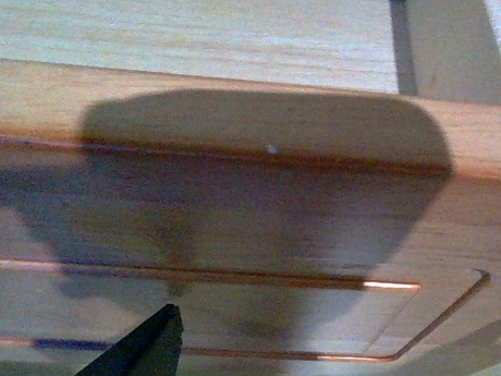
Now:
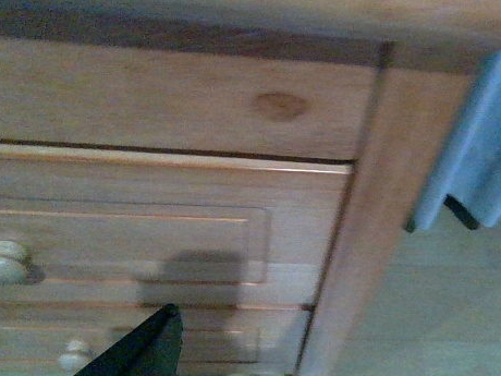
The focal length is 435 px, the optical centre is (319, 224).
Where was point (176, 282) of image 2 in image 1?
hidden
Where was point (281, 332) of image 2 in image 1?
hidden
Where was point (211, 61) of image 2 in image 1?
out of view
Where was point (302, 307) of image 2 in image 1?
hidden
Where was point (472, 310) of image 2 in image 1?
out of view
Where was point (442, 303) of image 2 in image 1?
out of view
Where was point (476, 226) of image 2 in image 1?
out of view
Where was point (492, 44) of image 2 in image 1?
out of view
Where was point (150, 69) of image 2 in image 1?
out of view
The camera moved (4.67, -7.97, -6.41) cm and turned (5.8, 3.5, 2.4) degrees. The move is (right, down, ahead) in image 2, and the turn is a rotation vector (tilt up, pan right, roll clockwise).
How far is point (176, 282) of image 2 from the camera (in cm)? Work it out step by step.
In image 1: hidden, so can't triangulate
Depth: about 27.7 cm
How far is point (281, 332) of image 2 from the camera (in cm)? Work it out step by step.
In image 1: hidden, so can't triangulate
Depth: about 34.8 cm
